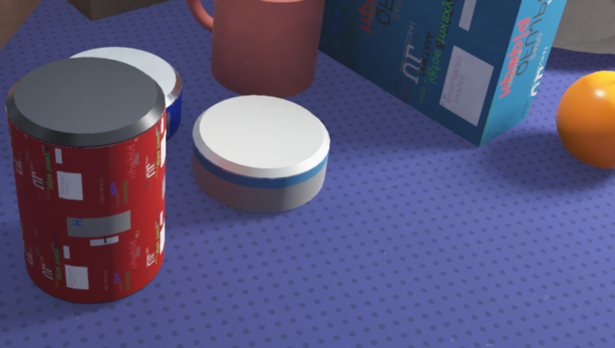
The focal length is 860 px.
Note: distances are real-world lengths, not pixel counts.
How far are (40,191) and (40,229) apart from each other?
2.5cm

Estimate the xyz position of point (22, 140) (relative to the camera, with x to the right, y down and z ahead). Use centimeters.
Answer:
(-12.9, -1.5, 38.9)

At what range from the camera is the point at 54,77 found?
41.4cm

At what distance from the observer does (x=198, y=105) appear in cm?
60.4

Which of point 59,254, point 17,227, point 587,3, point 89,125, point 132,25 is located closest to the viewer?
point 89,125

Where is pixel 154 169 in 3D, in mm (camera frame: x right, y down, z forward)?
(-75, -2, 416)

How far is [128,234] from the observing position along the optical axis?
0.424m

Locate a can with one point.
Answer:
[259,154]

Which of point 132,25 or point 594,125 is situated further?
point 132,25

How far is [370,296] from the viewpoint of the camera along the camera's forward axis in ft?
1.562

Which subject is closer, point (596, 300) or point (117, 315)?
point (117, 315)

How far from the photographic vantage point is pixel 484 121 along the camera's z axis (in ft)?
1.932

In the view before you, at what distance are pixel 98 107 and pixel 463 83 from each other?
28.1cm

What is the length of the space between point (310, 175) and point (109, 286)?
5.49 inches

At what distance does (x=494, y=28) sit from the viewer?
0.554 metres

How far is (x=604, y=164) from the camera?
1.895 feet

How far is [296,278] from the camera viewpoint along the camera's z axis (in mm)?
481

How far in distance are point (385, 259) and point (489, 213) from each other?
0.086 meters
